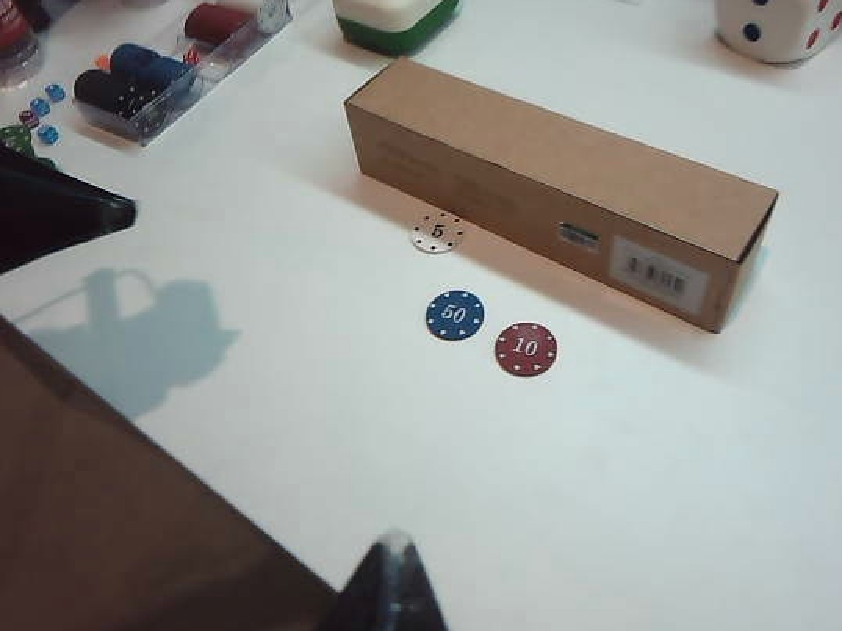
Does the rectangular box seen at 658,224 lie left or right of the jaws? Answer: right
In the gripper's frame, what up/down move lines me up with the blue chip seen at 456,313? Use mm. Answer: down: 186
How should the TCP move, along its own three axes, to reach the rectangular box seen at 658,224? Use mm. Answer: right: 117, down: 111, forward: 303
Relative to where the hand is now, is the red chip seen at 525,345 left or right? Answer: right
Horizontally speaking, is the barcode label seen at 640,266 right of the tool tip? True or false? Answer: True.
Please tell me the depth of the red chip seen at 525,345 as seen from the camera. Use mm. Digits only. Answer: 444
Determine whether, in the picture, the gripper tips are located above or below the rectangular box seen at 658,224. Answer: Below.
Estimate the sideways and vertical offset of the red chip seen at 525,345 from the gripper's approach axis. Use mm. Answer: right: 44, down: 191
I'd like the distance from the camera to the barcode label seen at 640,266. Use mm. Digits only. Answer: 437
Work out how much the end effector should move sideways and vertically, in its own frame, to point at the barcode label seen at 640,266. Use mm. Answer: right: 114, down: 146
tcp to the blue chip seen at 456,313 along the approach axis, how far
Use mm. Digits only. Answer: 318
